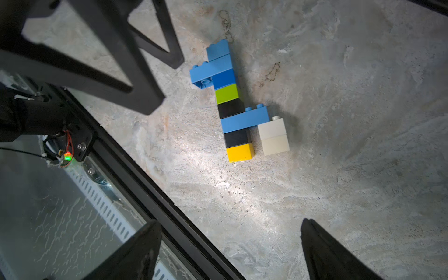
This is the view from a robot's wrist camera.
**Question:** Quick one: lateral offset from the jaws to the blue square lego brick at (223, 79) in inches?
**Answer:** Left by 0.3 inches.

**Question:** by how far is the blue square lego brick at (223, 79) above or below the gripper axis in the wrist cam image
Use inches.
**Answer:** Up by 2.3 inches.

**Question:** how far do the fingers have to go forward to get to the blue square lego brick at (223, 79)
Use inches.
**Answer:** 6.5 inches.

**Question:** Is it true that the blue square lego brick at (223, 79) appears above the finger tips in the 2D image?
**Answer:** Yes.

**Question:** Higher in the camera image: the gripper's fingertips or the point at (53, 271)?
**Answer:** The gripper's fingertips.

